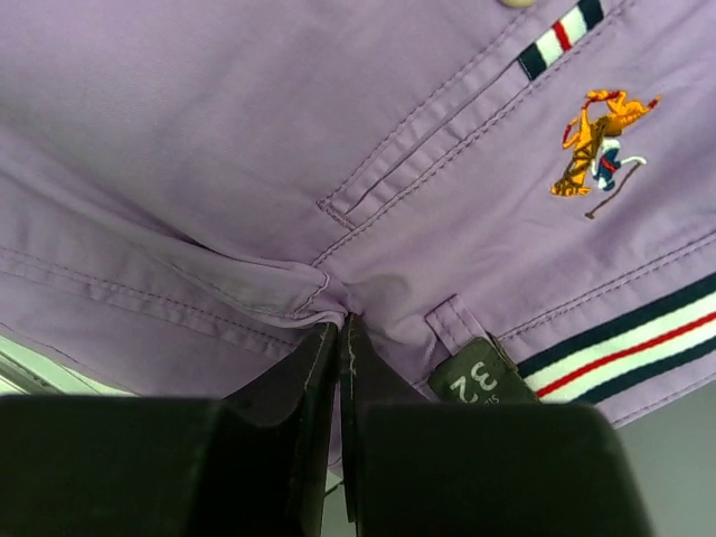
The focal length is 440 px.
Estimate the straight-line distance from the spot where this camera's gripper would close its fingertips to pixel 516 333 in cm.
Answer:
6.1

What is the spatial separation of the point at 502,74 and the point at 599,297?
81 mm

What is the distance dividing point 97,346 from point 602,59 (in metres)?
0.171

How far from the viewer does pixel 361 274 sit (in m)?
0.139

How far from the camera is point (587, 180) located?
137 mm

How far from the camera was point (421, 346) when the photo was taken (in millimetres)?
149

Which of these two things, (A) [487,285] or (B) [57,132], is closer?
(B) [57,132]

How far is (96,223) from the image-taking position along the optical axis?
0.432ft

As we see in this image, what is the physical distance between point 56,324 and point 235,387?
2.27 inches

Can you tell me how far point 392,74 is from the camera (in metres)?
0.118

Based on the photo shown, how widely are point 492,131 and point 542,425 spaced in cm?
10.7

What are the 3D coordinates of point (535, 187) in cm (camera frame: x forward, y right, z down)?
(13.6, 5.5, -2.7)

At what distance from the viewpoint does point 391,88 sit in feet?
0.392

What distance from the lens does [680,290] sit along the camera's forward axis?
0.481 ft

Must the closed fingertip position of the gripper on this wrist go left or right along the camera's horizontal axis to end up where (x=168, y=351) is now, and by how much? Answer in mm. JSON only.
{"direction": "left", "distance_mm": 55}

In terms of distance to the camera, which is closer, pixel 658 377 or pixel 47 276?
pixel 47 276

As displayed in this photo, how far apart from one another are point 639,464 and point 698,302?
0.209 feet

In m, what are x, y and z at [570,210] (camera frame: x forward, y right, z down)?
(0.141, 0.069, -0.021)

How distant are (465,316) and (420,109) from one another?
68 mm

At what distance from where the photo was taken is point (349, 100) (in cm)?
12.0

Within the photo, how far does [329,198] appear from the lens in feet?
0.423

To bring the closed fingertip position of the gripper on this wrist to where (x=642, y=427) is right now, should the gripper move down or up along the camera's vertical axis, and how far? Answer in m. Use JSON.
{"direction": "down", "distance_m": 0.041}

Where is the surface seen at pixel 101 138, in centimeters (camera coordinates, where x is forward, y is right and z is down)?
(11.6, -6.9, -3.7)

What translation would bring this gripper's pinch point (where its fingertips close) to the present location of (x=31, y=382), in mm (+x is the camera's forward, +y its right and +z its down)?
(0, -107, 20)
